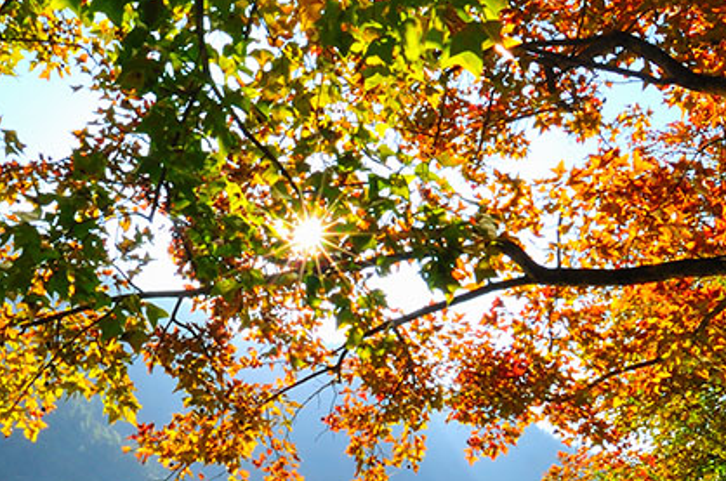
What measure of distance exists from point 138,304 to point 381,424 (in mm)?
3210

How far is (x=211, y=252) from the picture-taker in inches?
186

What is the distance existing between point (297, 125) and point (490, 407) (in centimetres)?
319

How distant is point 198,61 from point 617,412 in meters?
6.41

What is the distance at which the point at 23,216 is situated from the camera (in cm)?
430

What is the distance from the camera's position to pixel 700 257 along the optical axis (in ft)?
22.7

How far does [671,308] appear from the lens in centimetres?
805

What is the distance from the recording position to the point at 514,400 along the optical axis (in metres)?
7.51

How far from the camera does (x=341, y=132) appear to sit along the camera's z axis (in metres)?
5.85

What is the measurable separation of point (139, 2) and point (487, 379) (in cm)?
498

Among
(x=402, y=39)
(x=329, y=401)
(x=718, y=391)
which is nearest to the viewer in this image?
(x=402, y=39)

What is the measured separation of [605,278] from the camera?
21.3ft

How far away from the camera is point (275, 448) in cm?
715

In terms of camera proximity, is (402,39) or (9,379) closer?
(402,39)

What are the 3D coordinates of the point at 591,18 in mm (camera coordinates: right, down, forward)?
(1648, -1577, 6707)

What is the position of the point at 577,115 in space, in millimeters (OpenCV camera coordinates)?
(1842, -1034, 7822)

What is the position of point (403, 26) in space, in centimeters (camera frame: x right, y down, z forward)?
(16, -90, 388)

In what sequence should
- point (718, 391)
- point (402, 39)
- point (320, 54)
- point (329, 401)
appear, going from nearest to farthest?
point (402, 39)
point (320, 54)
point (329, 401)
point (718, 391)

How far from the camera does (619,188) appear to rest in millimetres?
7649

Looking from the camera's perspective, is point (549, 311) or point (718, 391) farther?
point (718, 391)

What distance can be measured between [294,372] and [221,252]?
8.99 ft

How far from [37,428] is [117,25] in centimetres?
413

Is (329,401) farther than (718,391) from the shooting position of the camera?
No
